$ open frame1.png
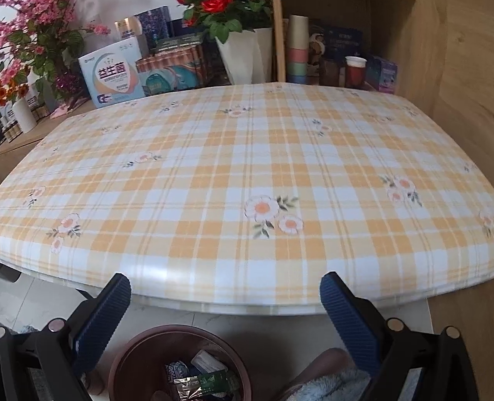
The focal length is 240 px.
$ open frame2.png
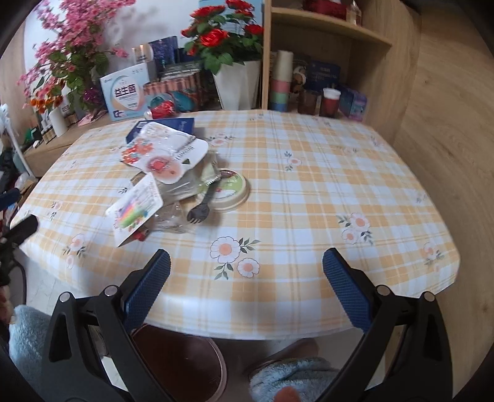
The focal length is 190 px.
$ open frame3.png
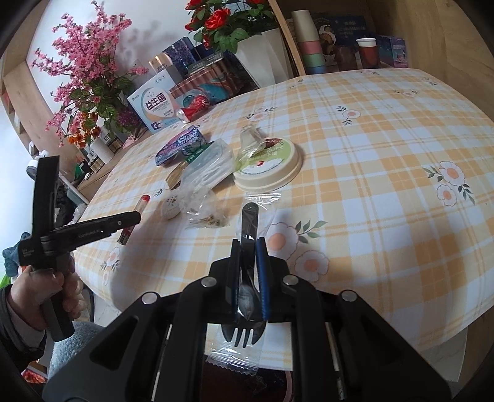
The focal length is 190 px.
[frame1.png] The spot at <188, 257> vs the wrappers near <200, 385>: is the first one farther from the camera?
No.

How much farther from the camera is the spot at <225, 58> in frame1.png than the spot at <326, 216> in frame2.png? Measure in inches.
13.0

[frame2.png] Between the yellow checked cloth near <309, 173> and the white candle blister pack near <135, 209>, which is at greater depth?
yellow checked cloth

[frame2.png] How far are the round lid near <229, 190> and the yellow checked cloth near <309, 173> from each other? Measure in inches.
6.3

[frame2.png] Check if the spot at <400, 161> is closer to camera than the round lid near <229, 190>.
No.

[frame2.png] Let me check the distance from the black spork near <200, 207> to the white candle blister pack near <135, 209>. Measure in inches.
3.8

